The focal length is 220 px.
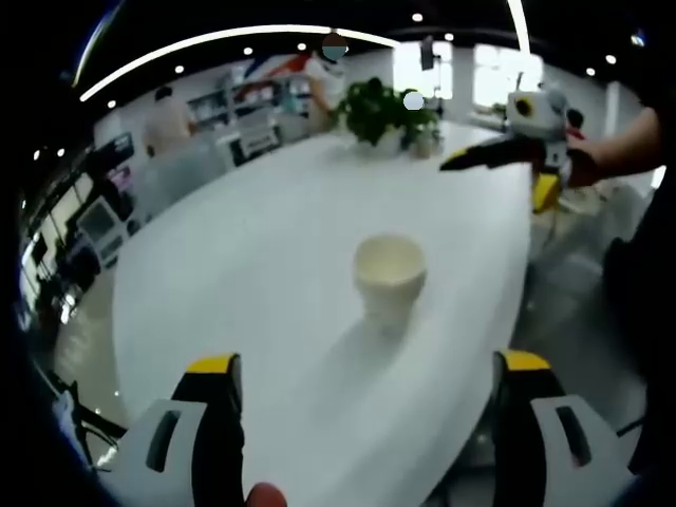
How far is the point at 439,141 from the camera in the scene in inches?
29.88

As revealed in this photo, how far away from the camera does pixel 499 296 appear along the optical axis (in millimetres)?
301

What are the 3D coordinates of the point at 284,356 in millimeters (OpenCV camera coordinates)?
(-100, 125, 261)

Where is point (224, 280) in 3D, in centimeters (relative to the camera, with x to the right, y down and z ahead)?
(-26.0, 3.9, 36.9)

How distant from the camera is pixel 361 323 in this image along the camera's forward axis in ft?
0.962

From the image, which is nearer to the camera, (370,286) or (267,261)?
(370,286)

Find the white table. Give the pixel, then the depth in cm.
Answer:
(264,243), 44.3 cm

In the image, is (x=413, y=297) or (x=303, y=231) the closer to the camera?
(x=413, y=297)

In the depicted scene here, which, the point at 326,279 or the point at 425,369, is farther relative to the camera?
the point at 326,279

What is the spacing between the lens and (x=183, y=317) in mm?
305

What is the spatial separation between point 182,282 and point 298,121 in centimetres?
258.2

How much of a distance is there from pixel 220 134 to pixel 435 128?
4649 mm

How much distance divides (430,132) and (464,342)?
2.461ft

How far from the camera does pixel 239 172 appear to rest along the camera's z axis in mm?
877

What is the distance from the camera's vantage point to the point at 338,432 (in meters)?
0.189

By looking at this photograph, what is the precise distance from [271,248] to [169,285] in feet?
0.889

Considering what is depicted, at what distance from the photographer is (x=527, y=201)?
52.1cm

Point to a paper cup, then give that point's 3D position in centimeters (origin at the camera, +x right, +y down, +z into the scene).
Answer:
[389,277], at (2.5, 1.6, 20.1)

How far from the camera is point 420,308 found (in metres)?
0.302
